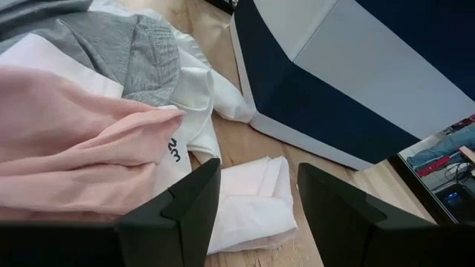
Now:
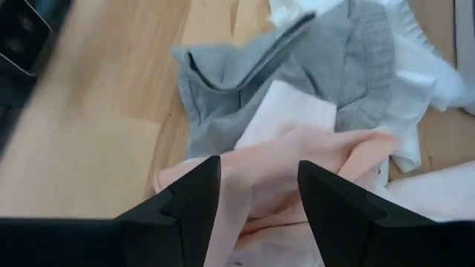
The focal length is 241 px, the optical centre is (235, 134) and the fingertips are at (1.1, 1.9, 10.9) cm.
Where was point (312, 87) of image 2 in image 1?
[89, 62]
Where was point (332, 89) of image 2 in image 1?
[119, 73]
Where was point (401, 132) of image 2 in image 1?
[195, 124]
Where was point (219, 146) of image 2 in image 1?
out of view
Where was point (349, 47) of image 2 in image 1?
[136, 42]
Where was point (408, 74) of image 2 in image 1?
[189, 68]
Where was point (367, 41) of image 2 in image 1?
[155, 44]
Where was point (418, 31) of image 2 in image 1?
[205, 59]
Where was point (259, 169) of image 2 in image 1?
out of view
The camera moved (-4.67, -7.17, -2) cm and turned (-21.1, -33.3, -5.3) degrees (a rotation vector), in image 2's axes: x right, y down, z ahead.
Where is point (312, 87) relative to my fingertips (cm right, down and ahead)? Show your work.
Match in image 1: (89, 62)
Lens distortion: small
With the camera's turn undone = (89, 62) rotated by (21.1, 33.3, 5.3) degrees = (245, -40)
Shift in y = -40 - 87 = -127 px
Pixels from centre = -40 - 134 = -174 px
Depth = (focal length · move down - pixels from centre · move ahead) / shift = (241 · (-7.17) - (-174) · (-2)) / (-127) = (-1727.97 - 348) / (-127) = -2075.97 / (-127) = 16.3 cm
Right of the camera = (x - centre x) · depth / focal length = (312 - 235) · 16.3 / 241 = 5.2 cm
Down from the camera = (y - centre y) · depth / focal length = (87 - 134) · 16.3 / 241 = -3.2 cm
Offset = (right, down, depth) - fingertips = (5.2, -3.2, 16.3) - (1.1, 1.9, 10.9) = (4.1, -5.1, 5.4) cm
Between the fingers? no
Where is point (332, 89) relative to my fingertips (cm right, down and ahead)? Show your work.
Match in image 1: (119, 73)
Lens distortion: small
With the camera's turn undone = (119, 73) rotated by (21.1, 33.3, 5.3) degrees = (273, -32)
Shift in y = -32 - 89 = -121 px
Pixels from centre = -32 - 134 = -166 px
Depth = (focal length · move down - pixels from centre · move ahead) / shift = (241 · (-7.17) - (-166) · (-2)) / (-121) = (-1727.97 - 332) / (-121) = -2059.97 / (-121) = 17.0 cm
Right of the camera = (x - centre x) · depth / focal length = (332 - 235) · 17.0 / 241 = 6.8 cm
Down from the camera = (y - centre y) · depth / focal length = (89 - 134) · 17.0 / 241 = -3.2 cm
Offset = (right, down, depth) - fingertips = (6.8, -3.2, 17.0) - (1.1, 1.9, 10.9) = (5.7, -5.1, 6.1) cm
Between the fingers? no
